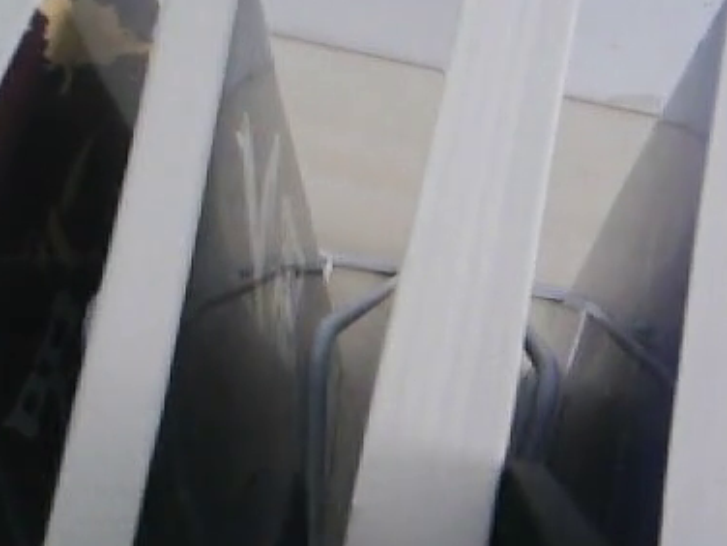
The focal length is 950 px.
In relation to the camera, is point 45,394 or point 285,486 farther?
point 45,394

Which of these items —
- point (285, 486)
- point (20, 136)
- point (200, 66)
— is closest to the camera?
point (285, 486)

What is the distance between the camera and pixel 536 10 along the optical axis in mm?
126

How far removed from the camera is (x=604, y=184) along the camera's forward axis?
369mm

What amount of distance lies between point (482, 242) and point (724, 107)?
48mm

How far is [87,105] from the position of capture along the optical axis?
0.168 m

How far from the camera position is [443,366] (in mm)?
111

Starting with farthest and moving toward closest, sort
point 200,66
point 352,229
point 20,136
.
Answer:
point 352,229, point 20,136, point 200,66

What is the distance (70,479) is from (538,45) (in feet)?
0.257

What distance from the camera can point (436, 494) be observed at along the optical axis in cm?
10.5

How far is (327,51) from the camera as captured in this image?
399mm

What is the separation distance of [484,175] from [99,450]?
56 mm

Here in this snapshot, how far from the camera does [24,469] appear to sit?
0.556 feet

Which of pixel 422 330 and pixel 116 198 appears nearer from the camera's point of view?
pixel 422 330

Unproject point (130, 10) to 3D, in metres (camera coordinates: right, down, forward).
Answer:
(-0.042, -0.048, 0.177)

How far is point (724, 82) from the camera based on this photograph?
0.139m

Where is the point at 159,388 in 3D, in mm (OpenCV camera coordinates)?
(-24, 13, 112)

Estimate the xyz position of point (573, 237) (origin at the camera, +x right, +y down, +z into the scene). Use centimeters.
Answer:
(8.0, -1.4, 36.0)

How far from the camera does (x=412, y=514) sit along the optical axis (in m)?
0.104

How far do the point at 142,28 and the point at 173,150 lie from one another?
0.068 metres

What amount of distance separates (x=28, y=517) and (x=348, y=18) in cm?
26.2

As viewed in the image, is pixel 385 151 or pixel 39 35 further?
pixel 385 151
